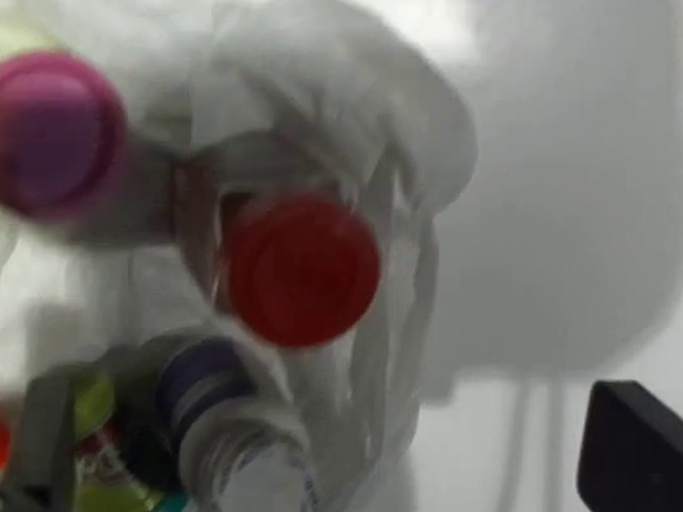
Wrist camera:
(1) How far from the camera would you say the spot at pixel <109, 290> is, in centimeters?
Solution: Around 35.2cm.
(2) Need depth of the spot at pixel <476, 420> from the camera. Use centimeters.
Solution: Looks like 43.5cm.
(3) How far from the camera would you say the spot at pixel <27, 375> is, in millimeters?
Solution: It's roughly 350mm from the lens.
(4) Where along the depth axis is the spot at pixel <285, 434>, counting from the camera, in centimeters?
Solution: It's about 31.6cm away.
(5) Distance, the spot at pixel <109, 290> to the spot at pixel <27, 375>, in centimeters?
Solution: Around 4.6cm, point to point.
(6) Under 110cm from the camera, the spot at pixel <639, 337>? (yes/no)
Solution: yes
